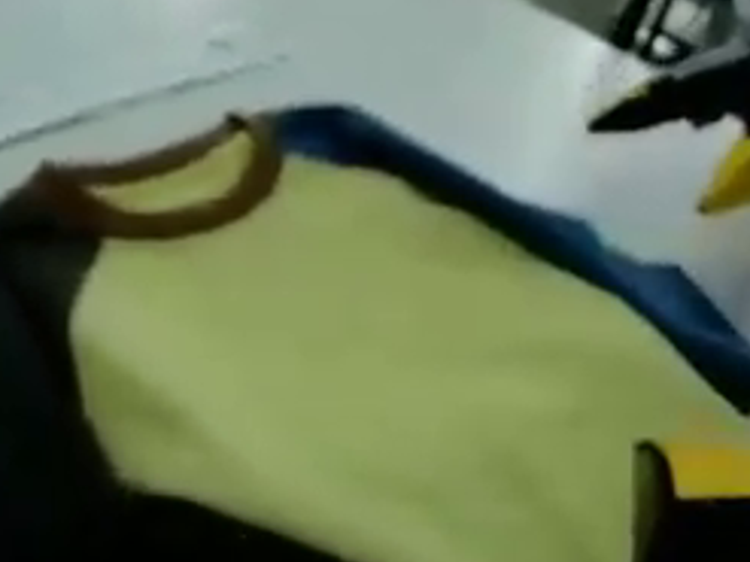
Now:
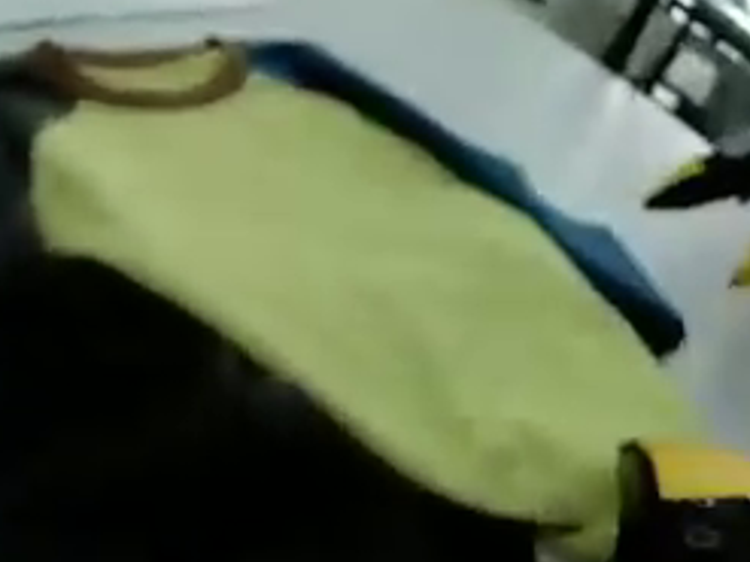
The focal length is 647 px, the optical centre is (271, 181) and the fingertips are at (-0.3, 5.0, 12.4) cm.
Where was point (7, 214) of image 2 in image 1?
[61, 436]
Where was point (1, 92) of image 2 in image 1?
[16, 249]
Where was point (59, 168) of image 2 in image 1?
[104, 355]
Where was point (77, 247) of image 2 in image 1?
[155, 481]
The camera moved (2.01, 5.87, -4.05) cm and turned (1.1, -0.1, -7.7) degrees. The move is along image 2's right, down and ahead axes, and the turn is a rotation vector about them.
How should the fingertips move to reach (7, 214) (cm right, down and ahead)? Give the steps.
In image 1: (61, 436)
Lens distortion: too large to triangulate
Depth ≈ 21.1 cm
Right of the camera ≈ -9.1 cm
Down from the camera ≈ 1.1 cm
From the fingertips = (right, down, depth) - fingertips = (-9.1, 1.1, 21.1) - (-0.3, 5.0, 12.4) = (-8.8, -3.9, 8.7) cm
Between the fingers? no
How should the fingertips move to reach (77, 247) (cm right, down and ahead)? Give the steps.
In image 1: (155, 481)
Lens distortion: too large to triangulate
Depth ≈ 20.3 cm
Right of the camera ≈ -6.3 cm
Down from the camera ≈ 2.1 cm
From the fingertips = (right, down, depth) - fingertips = (-6.3, 2.1, 20.3) - (-0.3, 5.0, 12.4) = (-6.0, -2.9, 7.9) cm
Between the fingers? no
